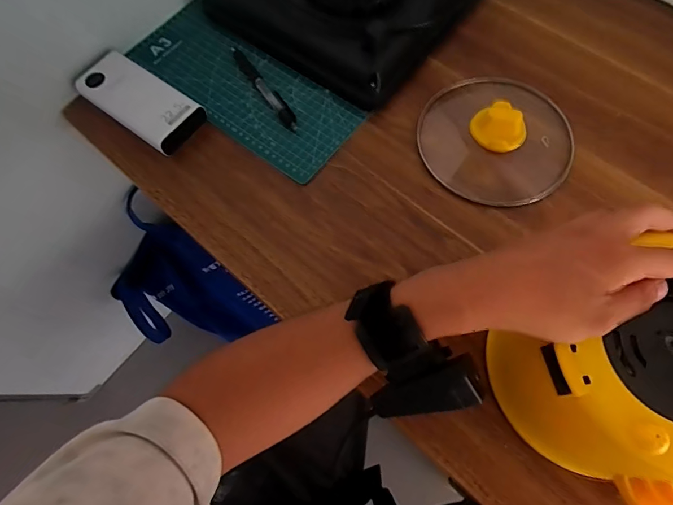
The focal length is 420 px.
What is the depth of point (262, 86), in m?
0.48
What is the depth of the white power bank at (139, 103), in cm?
47.1
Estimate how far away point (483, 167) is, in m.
0.42
